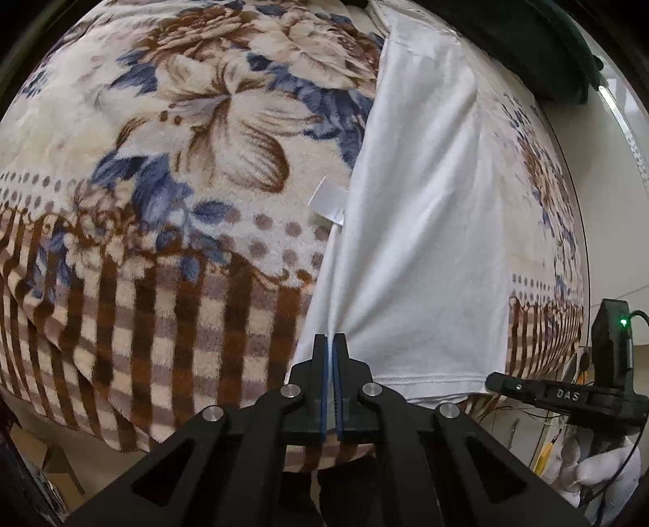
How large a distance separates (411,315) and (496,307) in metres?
0.12

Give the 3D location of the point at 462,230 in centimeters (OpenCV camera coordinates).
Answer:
(12.5, -3.8, 20.2)

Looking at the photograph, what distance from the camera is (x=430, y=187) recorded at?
0.632 feet

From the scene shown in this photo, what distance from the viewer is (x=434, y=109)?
211 mm

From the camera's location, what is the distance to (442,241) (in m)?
0.19

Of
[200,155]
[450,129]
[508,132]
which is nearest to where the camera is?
[200,155]

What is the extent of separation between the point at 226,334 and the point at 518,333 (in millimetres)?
320

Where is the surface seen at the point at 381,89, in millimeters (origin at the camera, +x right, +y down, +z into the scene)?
(54, -179, 191)

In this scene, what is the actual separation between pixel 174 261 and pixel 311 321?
0.10 metres

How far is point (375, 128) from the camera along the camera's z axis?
178 mm

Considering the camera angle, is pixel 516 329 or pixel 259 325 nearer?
pixel 259 325

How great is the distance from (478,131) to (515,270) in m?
0.18

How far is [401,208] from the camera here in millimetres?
180

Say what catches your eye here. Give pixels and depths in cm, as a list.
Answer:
- blanket (170, 170): 13.8 cm
- shirt (417, 226): 18.0 cm
- white label (328, 200): 17.4 cm

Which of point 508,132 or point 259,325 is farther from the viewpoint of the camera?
point 508,132

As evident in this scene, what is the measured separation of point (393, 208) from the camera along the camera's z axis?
0.581 ft

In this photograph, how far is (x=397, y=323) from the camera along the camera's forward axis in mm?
166

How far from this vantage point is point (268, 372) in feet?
0.49
